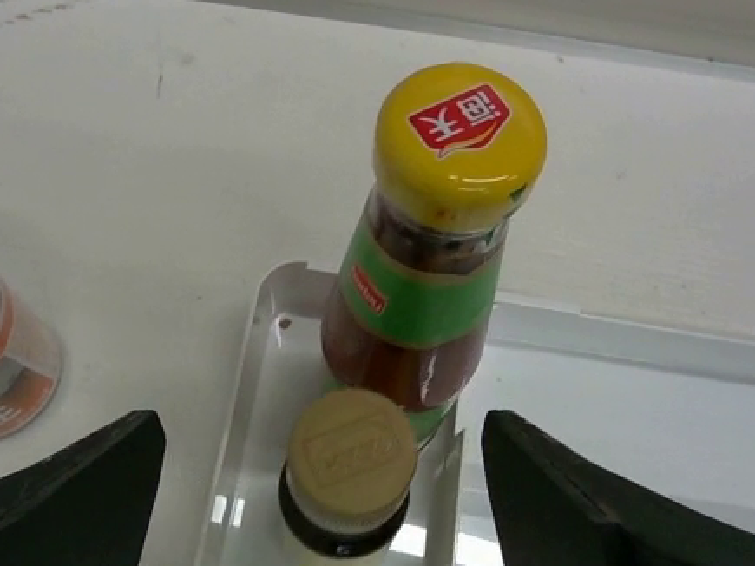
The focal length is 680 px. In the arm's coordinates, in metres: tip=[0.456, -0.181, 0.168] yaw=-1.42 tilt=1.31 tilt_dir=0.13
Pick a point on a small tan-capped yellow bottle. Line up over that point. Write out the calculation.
Small tan-capped yellow bottle: pixel (347, 490)
Going straight down, the gripper lands at: (319, 426)
Error right in the picture ≈ 0.006 m
Error up in the picture ≈ -0.015 m
Picture right, in the arm's axes = (cos(yaw), sin(yaw)) = (cos(-1.42), sin(-1.42)) = (0.150, -0.989)
Picture up, in the arm's axes = (-sin(yaw), cos(yaw)) = (0.989, 0.150)
Move = error right * picture right + error up * picture up = 0.006 * (0.150, -0.989) + (-0.015) * (0.989, 0.150) = (-0.014, -0.008) m
New position = tip + move = (0.456, -0.181) + (-0.014, -0.008) = (0.442, -0.189) m
Length of the move = sqrt((-0.014)^2 + (-0.008)^2) = 0.016 m
Already lined up (within 0.02 m)? 0.016 < 0.02, so yes
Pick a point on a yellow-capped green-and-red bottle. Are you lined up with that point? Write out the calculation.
Yellow-capped green-and-red bottle: pixel (433, 257)
Going straight down, the gripper lands at: (319, 426)
Error right in the picture ≈ 0.023 m
Error up in the picture ≈ 0.033 m
Picture right, in the arm's axes = (cos(yaw), sin(yaw)) = (cos(-1.42), sin(-1.42)) = (0.150, -0.989)
Picture up, in the arm's axes = (-sin(yaw), cos(yaw)) = (0.989, 0.150)
Move = error right * picture right + error up * picture up = 0.023 * (0.150, -0.989) + 0.033 * (0.989, 0.150) = (0.036, -0.018) m
New position = tip + move = (0.456, -0.181) + (0.036, -0.018) = (0.492, -0.199) m
Length of the move = sqrt(0.036^2 + (-0.018)^2) = 0.040 m
Lined up (within 0.02 m)? 0.040 >= 0.02, so no
